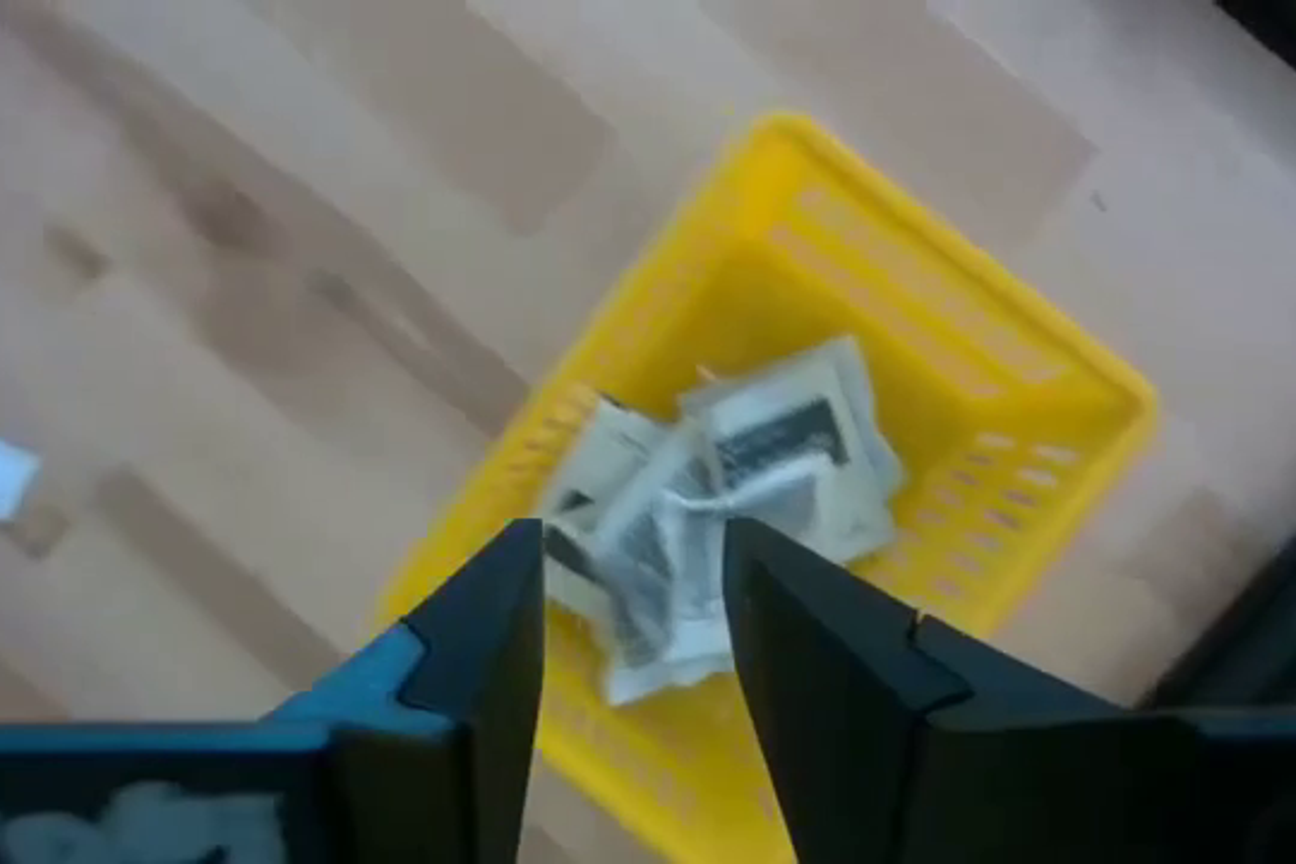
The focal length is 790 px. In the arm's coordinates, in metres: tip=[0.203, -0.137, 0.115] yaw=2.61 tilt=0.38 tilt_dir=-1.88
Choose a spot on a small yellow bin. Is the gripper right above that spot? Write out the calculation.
Small yellow bin: at (802, 255)
Where the gripper would land: (650, 499)
Gap right in the picture ≈ 0.042 m
Gap up in the picture ≈ 0.067 m
Picture right, in the arm's axes = (cos(yaw), sin(yaw)) = (cos(2.61), sin(2.61)) = (-0.862, 0.507)
Picture up, in the arm's axes = (-sin(yaw), cos(yaw)) = (-0.507, -0.862)
Move = gap right · picture right + gap up · picture up = 0.042 · (-0.862, 0.507) + 0.067 · (-0.507, -0.862) = (-0.070, -0.036) m
Target = tip + move = (0.203, -0.137) + (-0.070, -0.036) = (0.133, -0.173) m
Length of the move = √((-0.070)² + (-0.036)²) = 0.079 m
Lined up (within 0.02 m)? 0.079 ≥ 0.02, so no
